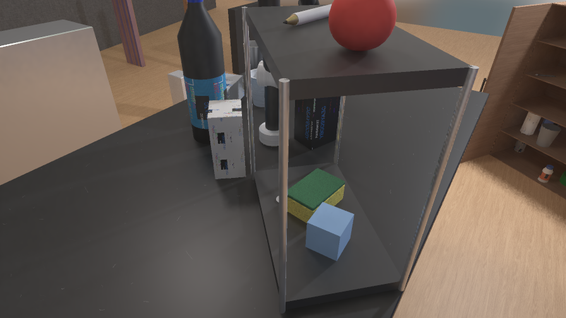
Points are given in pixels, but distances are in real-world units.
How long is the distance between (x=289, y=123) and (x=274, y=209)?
335mm

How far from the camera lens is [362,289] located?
0.463 metres

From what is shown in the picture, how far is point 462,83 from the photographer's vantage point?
0.308 meters

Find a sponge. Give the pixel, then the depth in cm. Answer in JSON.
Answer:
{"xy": [314, 194], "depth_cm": 55.9}

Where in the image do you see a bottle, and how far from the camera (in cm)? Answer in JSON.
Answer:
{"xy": [201, 65], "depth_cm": 68.6}

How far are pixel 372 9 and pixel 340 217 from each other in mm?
295

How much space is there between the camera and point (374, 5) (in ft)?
0.968

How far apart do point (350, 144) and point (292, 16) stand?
0.436 m

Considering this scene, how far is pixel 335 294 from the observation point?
45.7 cm

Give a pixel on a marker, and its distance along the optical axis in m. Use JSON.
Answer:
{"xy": [308, 16], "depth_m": 0.418}

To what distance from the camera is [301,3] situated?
951 mm

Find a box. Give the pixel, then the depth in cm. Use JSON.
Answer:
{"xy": [227, 138], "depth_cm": 63.3}

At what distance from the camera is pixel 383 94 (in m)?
1.027

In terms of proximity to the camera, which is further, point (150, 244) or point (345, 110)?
point (345, 110)

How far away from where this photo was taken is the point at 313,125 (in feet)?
2.415

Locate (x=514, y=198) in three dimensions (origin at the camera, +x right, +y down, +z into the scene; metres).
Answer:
(1.179, 0.201, 1.753)

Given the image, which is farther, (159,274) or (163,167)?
(163,167)

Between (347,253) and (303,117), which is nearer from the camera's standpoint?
(347,253)

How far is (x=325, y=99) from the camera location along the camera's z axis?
0.721 m

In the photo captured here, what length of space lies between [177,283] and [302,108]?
0.429 meters

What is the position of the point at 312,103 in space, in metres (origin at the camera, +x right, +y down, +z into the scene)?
(0.060, -0.115, 0.709)
